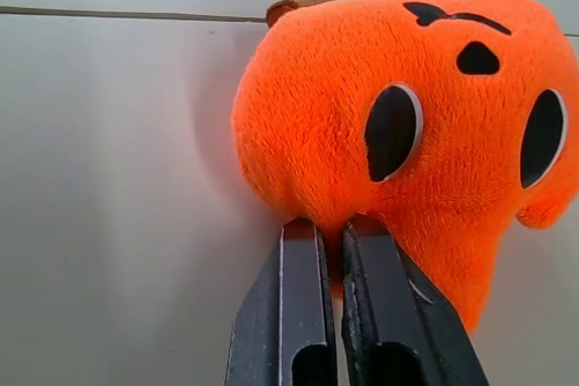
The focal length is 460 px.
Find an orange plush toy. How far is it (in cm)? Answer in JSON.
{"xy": [427, 110], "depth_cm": 9.6}
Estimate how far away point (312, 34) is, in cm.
9.7
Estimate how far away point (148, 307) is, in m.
0.099
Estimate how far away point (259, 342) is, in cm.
6.5
